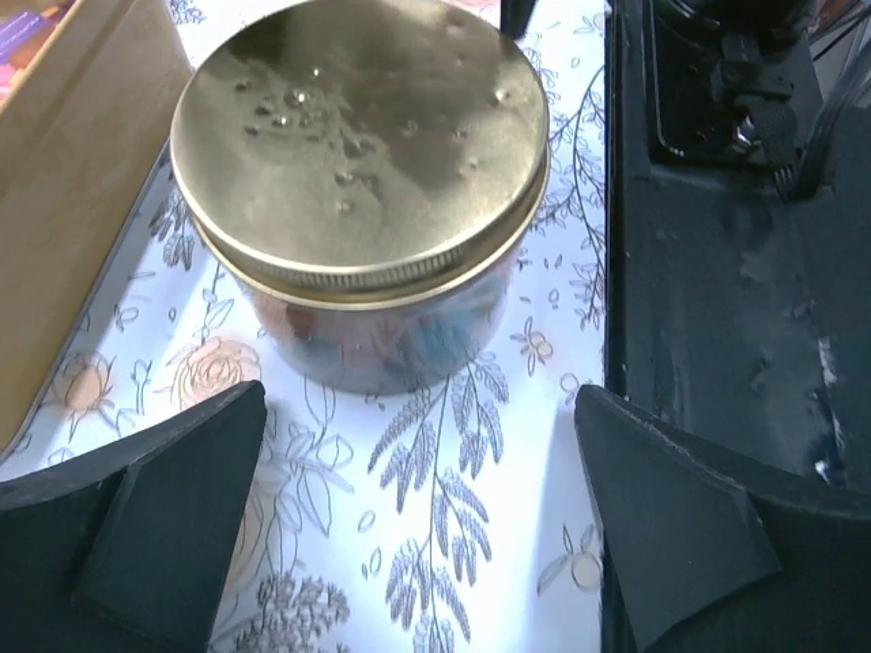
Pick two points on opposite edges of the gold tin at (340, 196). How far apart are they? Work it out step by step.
Real size ≈ 7.2 cm
Edge pixels: (184, 196), (540, 196)
Size in the image = 540 − 184 = 356 px
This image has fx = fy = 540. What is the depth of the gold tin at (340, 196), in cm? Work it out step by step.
Distance = focal length × real size ÷ size in the image = 540 × 7.2 ÷ 356 = 10.9 cm
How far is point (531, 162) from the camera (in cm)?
10.7
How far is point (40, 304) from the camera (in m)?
0.148
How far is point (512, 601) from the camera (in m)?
0.132
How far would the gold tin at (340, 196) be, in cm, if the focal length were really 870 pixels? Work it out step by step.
Distance = focal length × real size ÷ size in the image = 870 × 7.2 ÷ 356 = 17.6 cm
